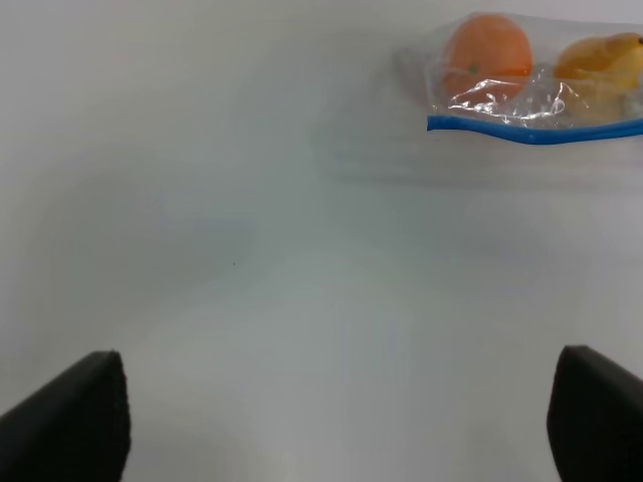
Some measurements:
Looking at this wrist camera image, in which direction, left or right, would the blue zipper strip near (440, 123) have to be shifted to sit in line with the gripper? left
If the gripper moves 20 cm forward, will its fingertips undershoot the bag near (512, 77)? yep
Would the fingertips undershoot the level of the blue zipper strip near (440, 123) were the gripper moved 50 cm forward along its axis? nope
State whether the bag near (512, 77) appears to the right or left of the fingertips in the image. right
